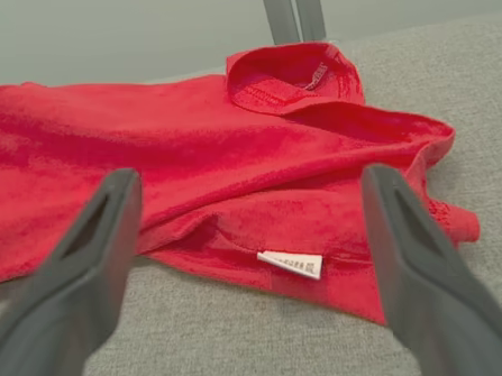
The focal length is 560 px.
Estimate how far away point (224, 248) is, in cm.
26.0
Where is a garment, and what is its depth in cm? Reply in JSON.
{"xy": [254, 139], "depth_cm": 31.0}
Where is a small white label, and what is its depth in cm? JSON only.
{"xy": [303, 263], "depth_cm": 23.7}
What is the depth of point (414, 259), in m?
0.08
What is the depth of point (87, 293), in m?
0.08
